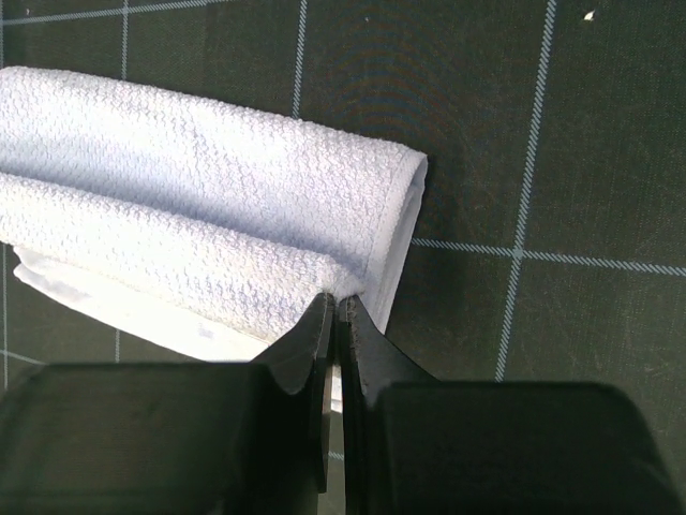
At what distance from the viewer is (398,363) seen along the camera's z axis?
0.09 meters

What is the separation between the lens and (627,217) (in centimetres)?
15.3

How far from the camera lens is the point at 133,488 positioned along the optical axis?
29mm

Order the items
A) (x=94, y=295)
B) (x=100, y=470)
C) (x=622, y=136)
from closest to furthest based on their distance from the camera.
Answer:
(x=100, y=470)
(x=622, y=136)
(x=94, y=295)

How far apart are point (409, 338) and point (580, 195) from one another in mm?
89

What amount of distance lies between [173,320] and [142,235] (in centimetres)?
7.2

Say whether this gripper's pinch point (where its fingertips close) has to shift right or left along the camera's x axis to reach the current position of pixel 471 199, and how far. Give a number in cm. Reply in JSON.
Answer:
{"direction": "right", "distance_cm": 5.5}

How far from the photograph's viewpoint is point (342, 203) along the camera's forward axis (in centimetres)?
16.6

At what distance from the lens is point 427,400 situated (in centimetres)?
3.5

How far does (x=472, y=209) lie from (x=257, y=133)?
97mm

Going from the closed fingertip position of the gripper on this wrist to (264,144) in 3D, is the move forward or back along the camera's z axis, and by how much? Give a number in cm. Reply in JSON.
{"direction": "forward", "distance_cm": 3.1}

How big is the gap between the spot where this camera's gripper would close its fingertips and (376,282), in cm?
1.9

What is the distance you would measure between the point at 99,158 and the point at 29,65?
0.11m

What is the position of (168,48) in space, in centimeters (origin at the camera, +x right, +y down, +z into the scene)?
(-9.2, -10.9, 21.9)

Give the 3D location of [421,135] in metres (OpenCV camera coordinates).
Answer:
(0.032, -0.051, 0.176)

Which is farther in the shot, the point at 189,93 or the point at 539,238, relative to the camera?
the point at 189,93

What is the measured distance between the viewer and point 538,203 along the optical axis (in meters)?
0.16

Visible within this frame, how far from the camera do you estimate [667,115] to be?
146 millimetres

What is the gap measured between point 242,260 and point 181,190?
0.06m

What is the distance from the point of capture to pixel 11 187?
0.601 feet

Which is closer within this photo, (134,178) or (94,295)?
(134,178)

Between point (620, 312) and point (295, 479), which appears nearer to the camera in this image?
point (295, 479)

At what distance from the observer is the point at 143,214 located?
0.17 m

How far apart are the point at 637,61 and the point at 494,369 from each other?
4.97 inches

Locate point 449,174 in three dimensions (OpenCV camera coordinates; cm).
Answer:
(4.3, -3.4, 17.4)

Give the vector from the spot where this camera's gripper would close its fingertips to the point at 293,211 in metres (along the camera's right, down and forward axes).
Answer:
(-0.019, -0.037, 0.026)

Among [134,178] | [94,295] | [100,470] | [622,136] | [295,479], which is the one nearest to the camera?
[100,470]
